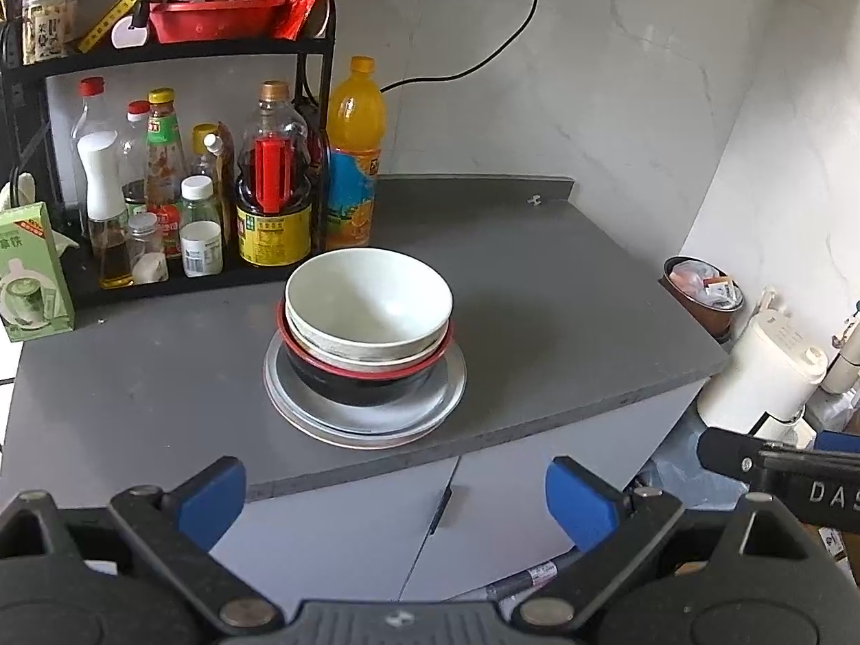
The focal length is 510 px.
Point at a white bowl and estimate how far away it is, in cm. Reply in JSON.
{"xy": [366, 306], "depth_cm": 53.6}
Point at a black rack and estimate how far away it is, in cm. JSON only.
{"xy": [12, 101], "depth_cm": 41.7}
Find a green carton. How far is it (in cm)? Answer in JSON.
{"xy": [16, 250], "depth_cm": 45.4}
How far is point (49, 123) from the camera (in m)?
0.561
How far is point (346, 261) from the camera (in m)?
0.527
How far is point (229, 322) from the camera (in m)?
0.611
